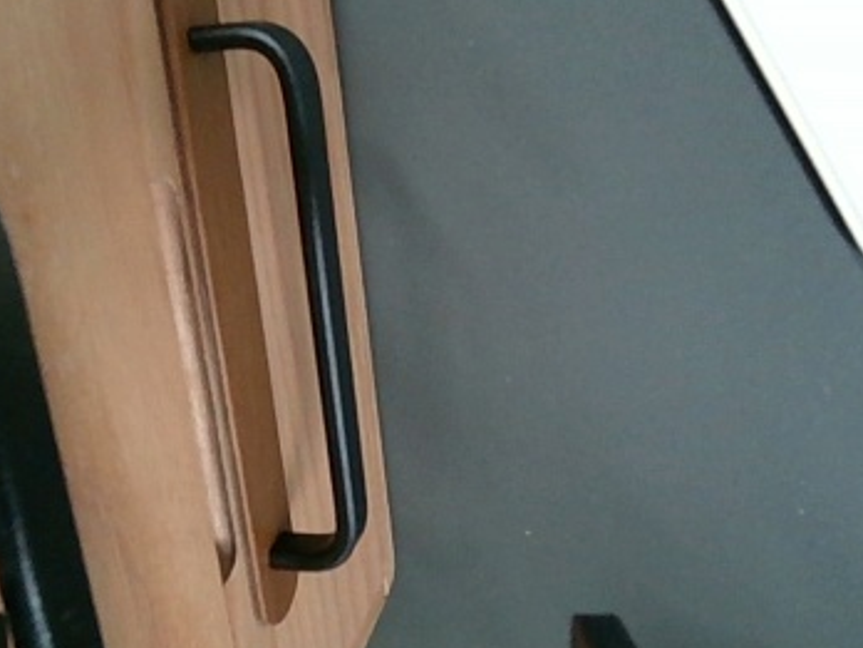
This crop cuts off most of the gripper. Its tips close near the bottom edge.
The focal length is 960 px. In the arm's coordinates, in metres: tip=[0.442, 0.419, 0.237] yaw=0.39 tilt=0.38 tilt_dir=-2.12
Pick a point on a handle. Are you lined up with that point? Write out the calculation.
Handle: pixel (296, 552)
Where the gripper would land: (515, 223)
Gap right in the picture: about -0.047 m
Gap up in the picture: about -0.077 m
Picture right, in the arm's axes = (cos(yaw), sin(yaw)) = (cos(0.39), sin(0.39)) = (0.925, 0.380)
Picture up, in the arm's axes = (-sin(yaw), cos(yaw)) = (-0.380, 0.925)
Move = gap right * picture right + gap up * picture up = -0.047 * (0.925, 0.380) + (-0.077) * (-0.380, 0.925) = (-0.014, -0.089) m
New position = tip + move = (0.442, 0.419) + (-0.014, -0.089) = (0.428, 0.330) m
Length of the move = sqrt((-0.014)^2 + (-0.089)^2) = 0.090 m
Lined up (within 0.02 m)? 0.090 >= 0.02, so no
